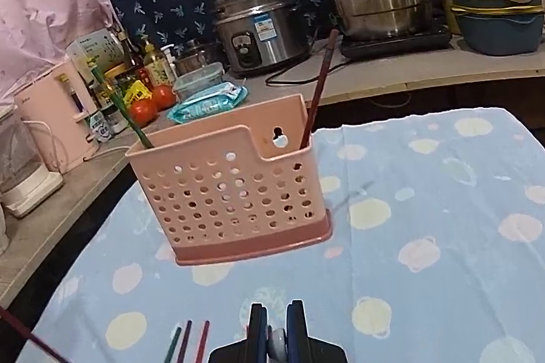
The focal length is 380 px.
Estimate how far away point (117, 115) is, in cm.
102.1
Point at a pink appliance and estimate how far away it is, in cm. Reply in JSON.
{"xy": [57, 103], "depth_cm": 74.0}
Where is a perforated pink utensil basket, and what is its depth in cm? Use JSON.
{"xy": [230, 196], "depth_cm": 37.2}
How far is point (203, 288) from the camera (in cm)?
38.8
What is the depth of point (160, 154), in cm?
35.0
